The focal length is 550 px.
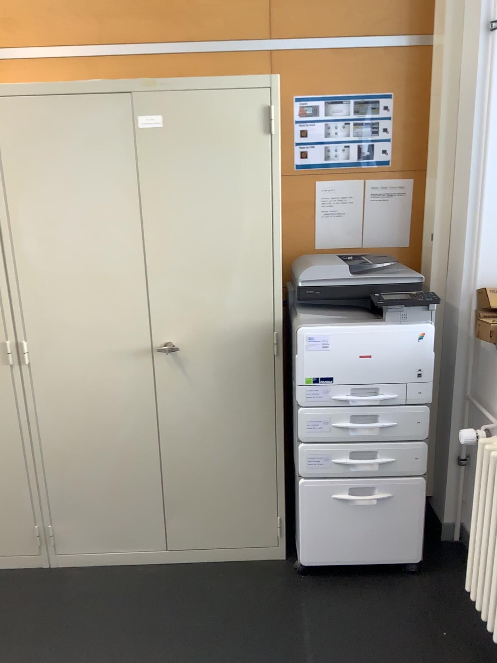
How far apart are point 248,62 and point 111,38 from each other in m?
0.58

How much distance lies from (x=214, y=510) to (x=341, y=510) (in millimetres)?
520

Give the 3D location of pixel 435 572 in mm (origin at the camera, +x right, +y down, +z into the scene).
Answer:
(766, 1013, 2248)

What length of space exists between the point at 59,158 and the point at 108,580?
1.65m

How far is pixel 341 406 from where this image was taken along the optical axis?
2.02 metres

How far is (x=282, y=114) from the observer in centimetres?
236

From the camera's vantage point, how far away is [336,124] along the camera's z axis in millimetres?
2365

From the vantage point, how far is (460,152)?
82.4 inches

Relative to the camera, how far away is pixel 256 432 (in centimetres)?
217

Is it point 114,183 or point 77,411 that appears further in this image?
point 77,411

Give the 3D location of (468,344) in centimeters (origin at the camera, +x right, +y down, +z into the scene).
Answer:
(88, 8, 219)

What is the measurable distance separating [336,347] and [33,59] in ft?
5.66

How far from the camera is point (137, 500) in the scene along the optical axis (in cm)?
226

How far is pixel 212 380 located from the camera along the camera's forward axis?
213 centimetres

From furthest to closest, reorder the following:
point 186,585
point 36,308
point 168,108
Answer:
point 186,585
point 36,308
point 168,108

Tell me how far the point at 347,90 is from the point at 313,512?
1.74m

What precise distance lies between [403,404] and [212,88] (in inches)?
51.4

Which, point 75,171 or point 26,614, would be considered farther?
point 26,614

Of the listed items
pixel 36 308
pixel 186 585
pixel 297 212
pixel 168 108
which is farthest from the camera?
pixel 297 212

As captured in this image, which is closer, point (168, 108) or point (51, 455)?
point (168, 108)

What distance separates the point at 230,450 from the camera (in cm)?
220

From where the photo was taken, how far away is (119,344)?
6.85ft

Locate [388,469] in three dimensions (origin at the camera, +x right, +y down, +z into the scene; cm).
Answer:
(54, 55, 210)
